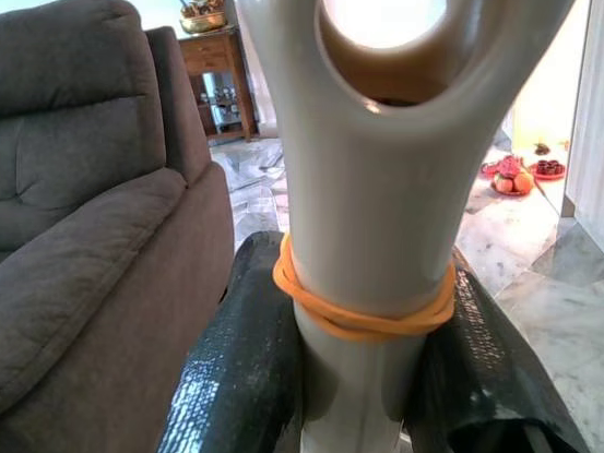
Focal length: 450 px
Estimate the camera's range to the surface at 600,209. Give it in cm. The depth is 121.1 centimetres.
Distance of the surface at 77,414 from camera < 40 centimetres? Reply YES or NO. NO
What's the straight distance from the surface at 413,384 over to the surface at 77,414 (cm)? I get 70.4 centimetres.
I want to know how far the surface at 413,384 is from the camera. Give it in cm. Close to 6.9 centimetres.
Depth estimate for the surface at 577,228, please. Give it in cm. Its depth is about 136.7 centimetres.
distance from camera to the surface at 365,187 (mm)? Its depth is about 60 millimetres.
